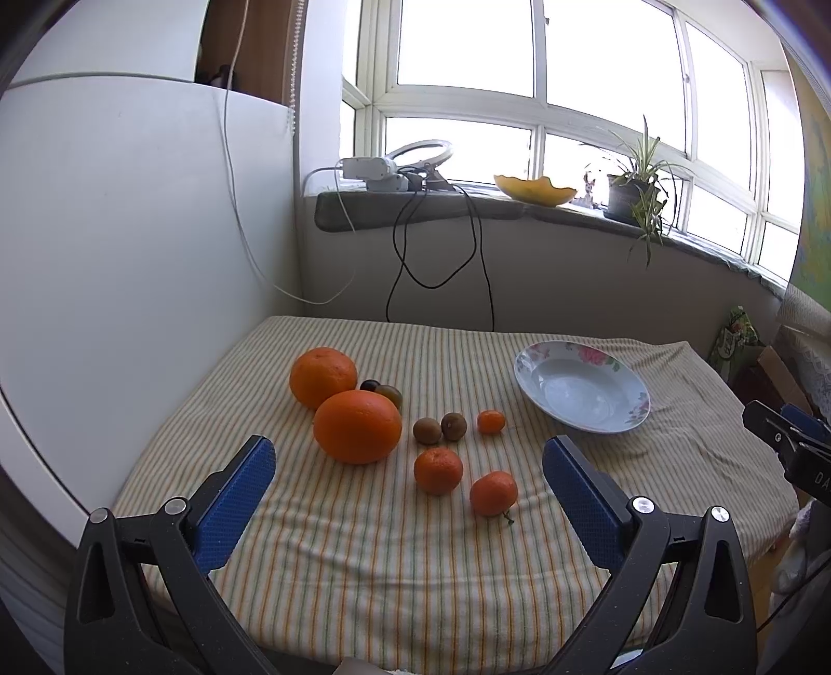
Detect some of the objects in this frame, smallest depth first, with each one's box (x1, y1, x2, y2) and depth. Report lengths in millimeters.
large orange fruit: [470, 471, 518, 517], 208 mm
large orange fruit: [413, 448, 463, 495], 230 mm
large orange fruit: [313, 390, 402, 464], 245 mm
dark round fruit: [412, 417, 442, 445], 287 mm
dark round fruit: [440, 413, 467, 441], 290 mm
large orange fruit: [289, 347, 358, 410], 307 mm
dark round fruit: [374, 384, 403, 411], 327 mm
white floral plate: [514, 341, 651, 434], 361 mm
potted green plant: [606, 116, 677, 267], 484 mm
yellow bowl: [494, 175, 577, 207], 542 mm

